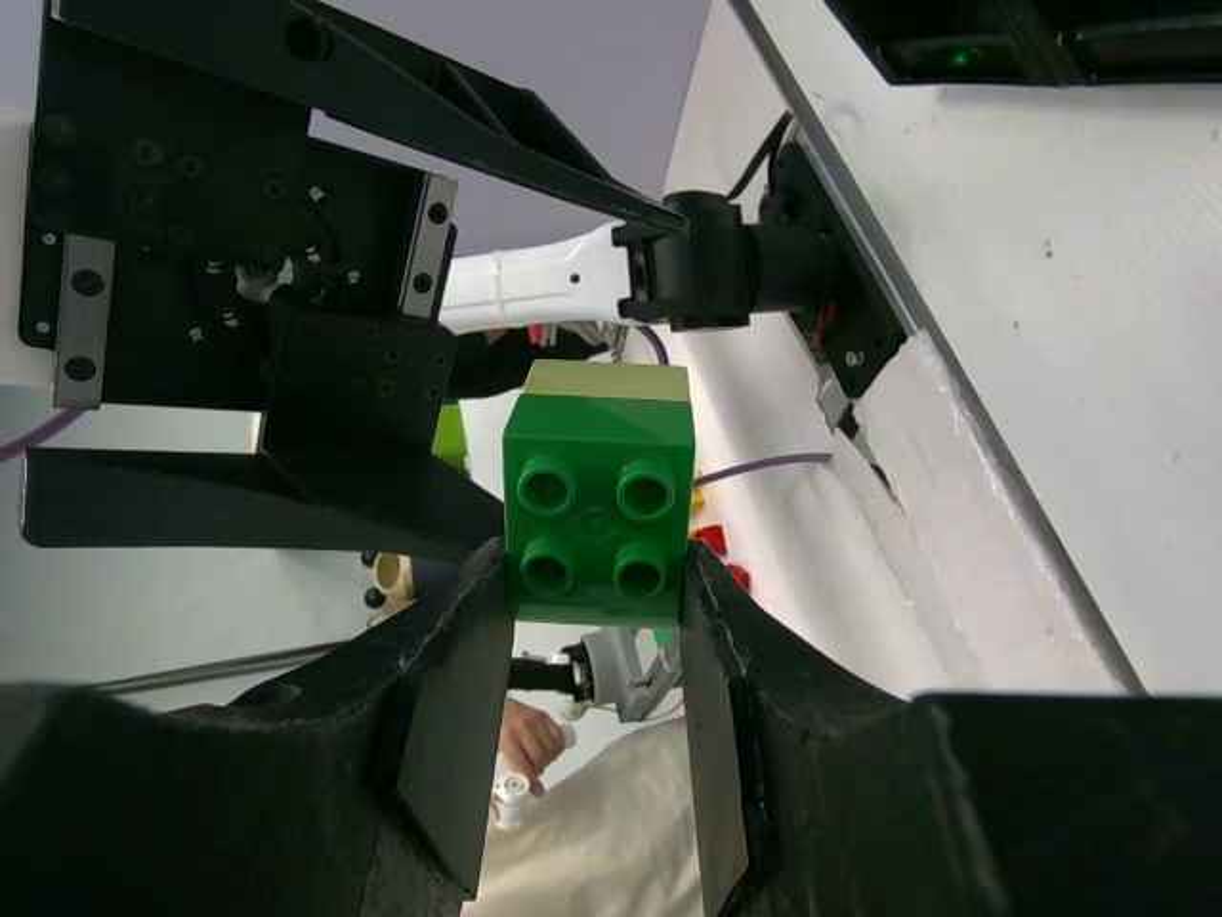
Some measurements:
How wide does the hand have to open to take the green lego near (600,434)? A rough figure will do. I'd put it at 3 cm.
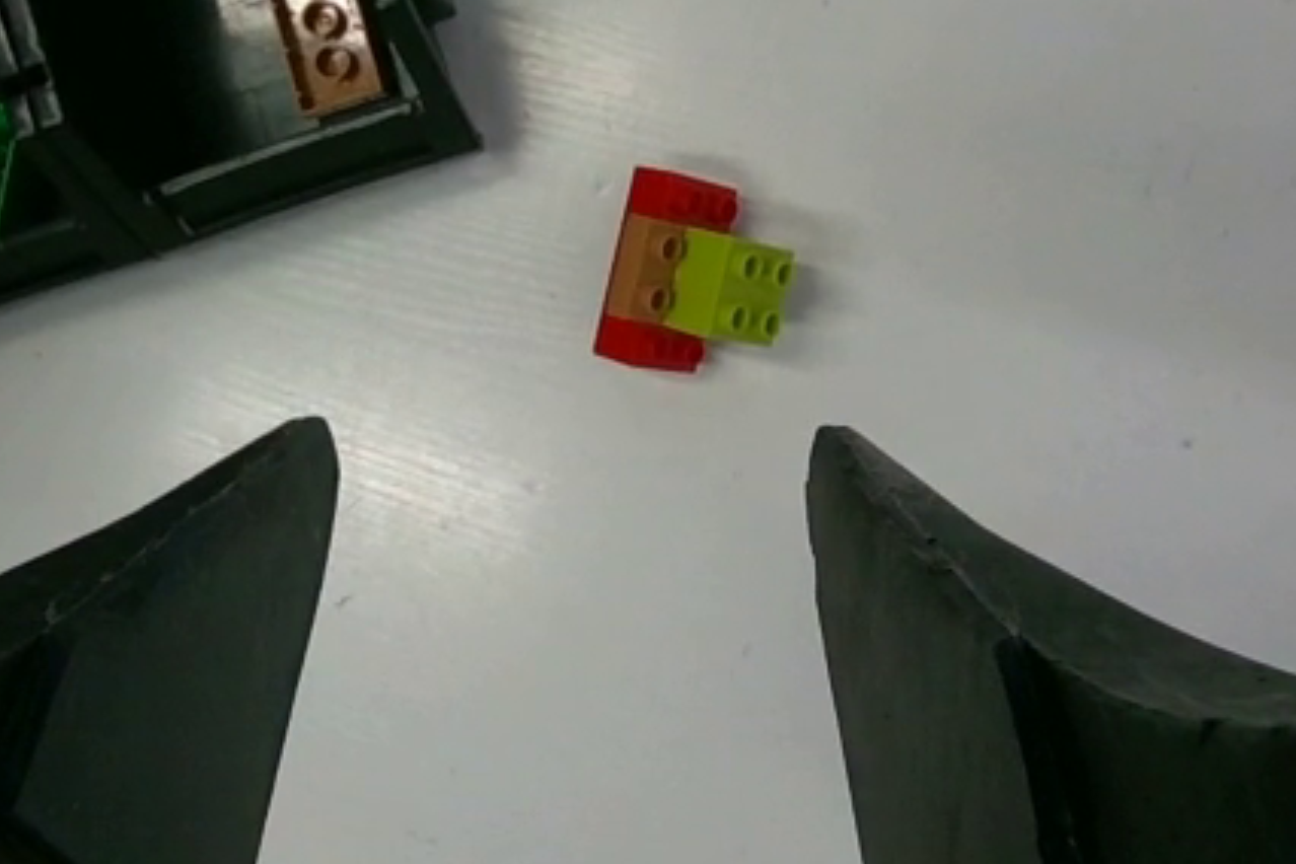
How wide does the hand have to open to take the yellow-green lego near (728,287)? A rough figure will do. I'd put it at 4 cm.
